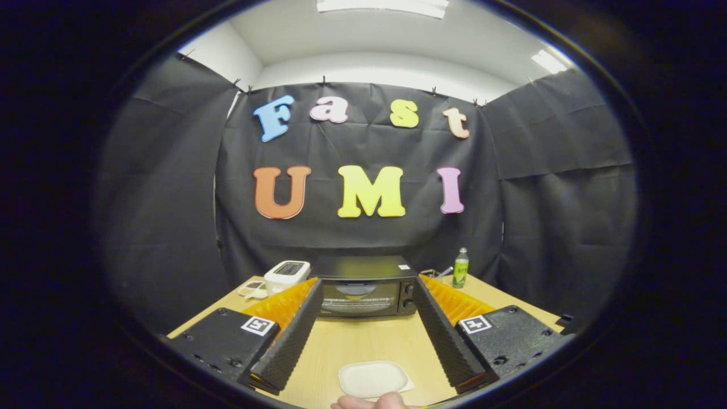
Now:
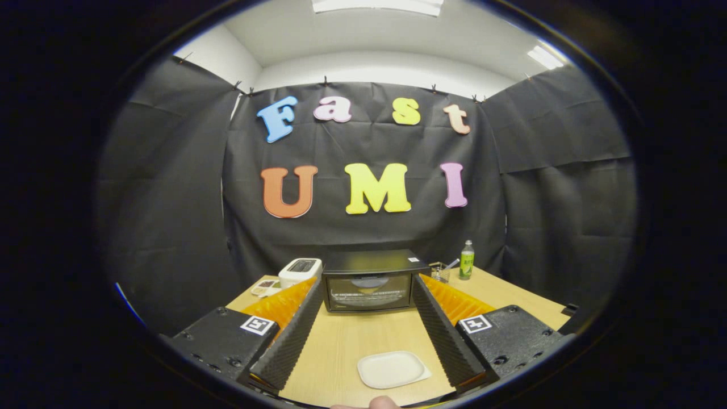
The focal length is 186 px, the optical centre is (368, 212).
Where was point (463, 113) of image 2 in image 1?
[463, 117]
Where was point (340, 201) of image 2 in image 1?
[332, 203]
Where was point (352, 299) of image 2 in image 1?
[338, 304]
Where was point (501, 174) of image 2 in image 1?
[499, 180]
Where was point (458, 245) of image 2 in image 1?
[452, 252]
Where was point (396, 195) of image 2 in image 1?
[390, 199]
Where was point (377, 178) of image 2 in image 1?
[371, 181]
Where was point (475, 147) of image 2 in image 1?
[473, 152]
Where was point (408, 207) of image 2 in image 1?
[402, 211]
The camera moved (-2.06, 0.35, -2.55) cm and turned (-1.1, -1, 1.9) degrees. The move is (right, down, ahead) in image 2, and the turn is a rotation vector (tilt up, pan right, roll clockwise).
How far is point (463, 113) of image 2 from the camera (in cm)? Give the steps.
Same point in image 1: (463, 117)
Lens distortion: too large to triangulate
Depth by eye ~ 105.6 cm
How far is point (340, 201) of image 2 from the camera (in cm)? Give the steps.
Same point in image 1: (332, 203)
Lens distortion: small
With the camera's turn undone = (332, 203) rotated by (1.1, 1, -1.9) degrees = (335, 201)
Disparity in x = 335 - 340 = -5 px, too small to triangulate
Depth by eye ~ 94.2 cm
